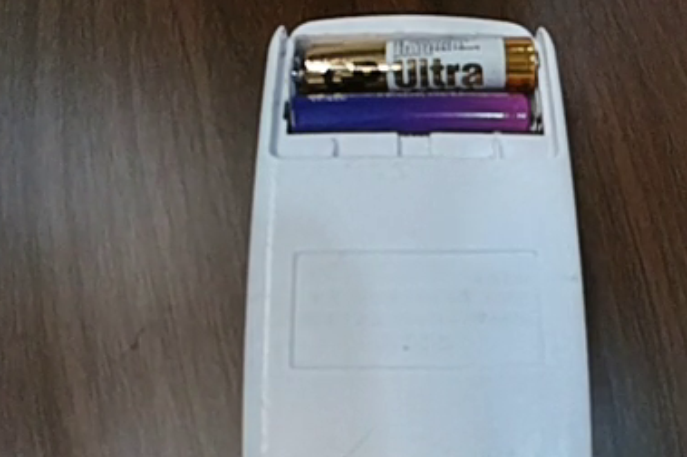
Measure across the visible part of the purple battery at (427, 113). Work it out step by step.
Real span ≈ 4.1 cm
Endpoints: (290, 113), (532, 113)
Apparent span = 532 − 290 = 242 px
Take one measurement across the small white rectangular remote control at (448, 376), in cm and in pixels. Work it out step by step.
Real span ≈ 5.1 cm
Endpoints: (245, 376), (586, 376)
Apparent span = 586 − 245 = 341 px
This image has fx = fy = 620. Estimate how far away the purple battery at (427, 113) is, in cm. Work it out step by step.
Depth = focal length × real span ÷ apparent span = 620 × 4.1 ÷ 242 = 10.5 cm
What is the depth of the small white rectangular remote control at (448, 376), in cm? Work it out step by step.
Depth = focal length × real span ÷ apparent span = 620 × 5.1 ÷ 341 = 9.3 cm
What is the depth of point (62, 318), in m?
0.11
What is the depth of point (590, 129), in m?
0.12
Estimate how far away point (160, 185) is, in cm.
11.7
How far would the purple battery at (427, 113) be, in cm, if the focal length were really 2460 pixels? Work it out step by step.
Depth = focal length × real span ÷ apparent span = 2460 × 4.1 ÷ 242 = 41.7 cm
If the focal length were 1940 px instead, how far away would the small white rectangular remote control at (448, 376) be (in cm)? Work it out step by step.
Depth = focal length × real span ÷ apparent span = 1940 × 5.1 ÷ 341 = 29.0 cm
